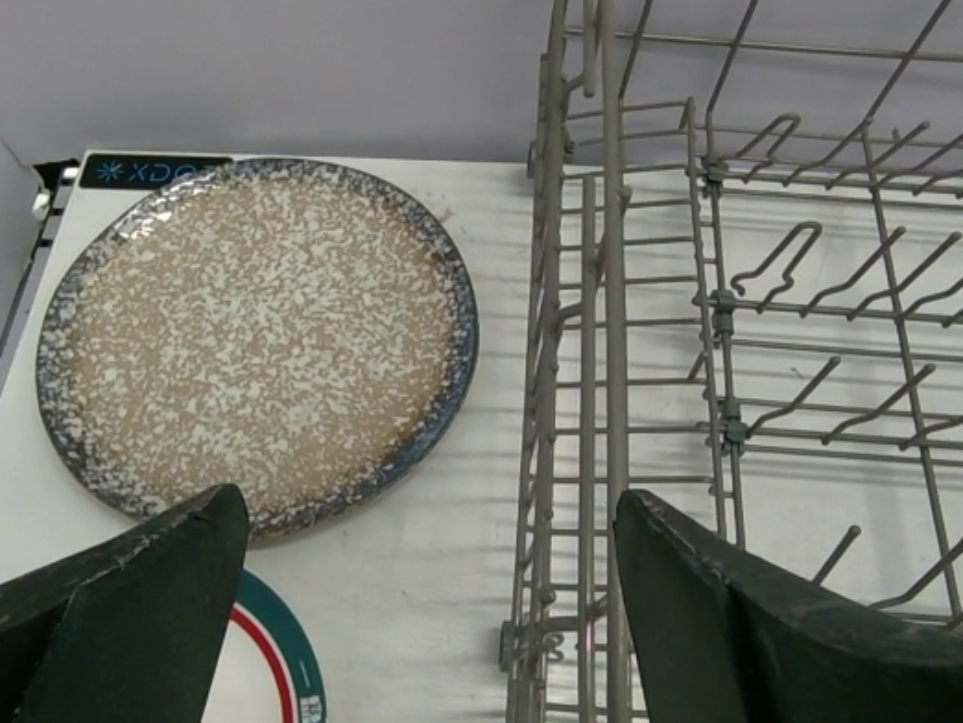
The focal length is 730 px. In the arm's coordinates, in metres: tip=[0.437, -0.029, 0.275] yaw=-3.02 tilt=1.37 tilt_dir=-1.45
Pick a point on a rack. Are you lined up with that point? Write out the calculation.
Rack: at (792, 314)
Going straight down, the gripper lands at: (430, 683)
Error right in the picture ≈ 0.232 m
Error up in the picture ≈ 0.228 m
Picture right, in the arm's axes = (cos(yaw), sin(yaw)) = (cos(-3.02), sin(-3.02)) = (-0.993, -0.121)
Picture up, in the arm's axes = (-sin(yaw), cos(yaw)) = (0.121, -0.993)
Move = error right · picture right + error up · picture up = 0.232 · (-0.993, -0.121) + 0.228 · (0.121, -0.993) = (-0.203, -0.254) m
Target = tip + move = (0.437, -0.029) + (-0.203, -0.254) = (0.234, -0.283) m
Distance to move = √((-0.203)² + (-0.254)²) = 0.325 m
Lined up (within 0.02 m)? 0.325 ≥ 0.02, so no
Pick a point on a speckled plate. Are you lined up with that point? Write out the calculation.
Speckled plate: at (264, 332)
Going straight down, the gripper lands at: (430, 683)
Error right in the picture ≈ -0.110 m
Error up in the picture ≈ 0.210 m
Picture right, in the arm's axes = (cos(yaw), sin(yaw)) = (cos(-3.02), sin(-3.02)) = (-0.993, -0.121)
Picture up, in the arm's axes = (-sin(yaw), cos(yaw)) = (0.121, -0.993)
Move = error right · picture right + error up · picture up = -0.110 · (-0.993, -0.121) + 0.210 · (0.121, -0.993) = (0.135, -0.195) m
Target = tip + move = (0.437, -0.029) + (0.135, -0.195) = (0.572, -0.224) m
Distance to move = √(0.135² + (-0.195)²) = 0.237 m
Lined up (within 0.02 m)? 0.237 ≥ 0.02, so no
